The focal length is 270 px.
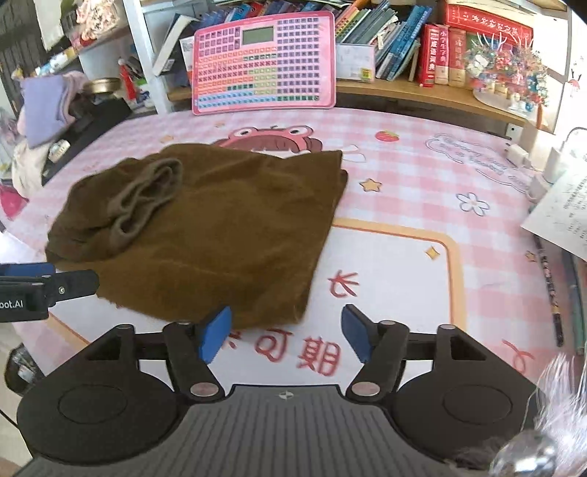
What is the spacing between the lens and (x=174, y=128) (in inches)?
20.33

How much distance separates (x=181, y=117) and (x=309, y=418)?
65.3 cm

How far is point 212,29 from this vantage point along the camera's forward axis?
452 millimetres

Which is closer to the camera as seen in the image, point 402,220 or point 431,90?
point 402,220

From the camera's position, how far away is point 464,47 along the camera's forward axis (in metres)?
0.373

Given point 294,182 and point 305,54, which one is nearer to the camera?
point 294,182

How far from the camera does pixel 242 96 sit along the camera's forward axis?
1.635 ft

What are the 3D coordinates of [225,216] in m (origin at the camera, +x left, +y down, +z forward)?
(0.058, -0.029, 0.273)

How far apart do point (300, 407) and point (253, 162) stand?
0.298m

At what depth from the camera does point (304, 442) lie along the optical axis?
0.041 metres

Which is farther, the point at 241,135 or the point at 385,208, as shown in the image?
the point at 241,135

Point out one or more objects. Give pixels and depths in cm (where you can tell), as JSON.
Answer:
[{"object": "bowl", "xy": [102, 86], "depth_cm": 64.1}, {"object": "pink keyboard toy", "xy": [264, 59], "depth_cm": 45.7}, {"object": "bookshelf", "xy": [422, 92], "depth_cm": 42.0}, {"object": "charger", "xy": [518, 155]}]

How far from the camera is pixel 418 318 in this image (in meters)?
0.187

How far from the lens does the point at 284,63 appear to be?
0.451 meters

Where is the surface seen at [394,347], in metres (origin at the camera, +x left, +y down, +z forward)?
(-0.033, 0.031, 0.073)

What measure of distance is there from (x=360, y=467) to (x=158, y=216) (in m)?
0.302

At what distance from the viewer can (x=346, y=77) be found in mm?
468

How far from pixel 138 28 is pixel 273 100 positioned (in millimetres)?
411
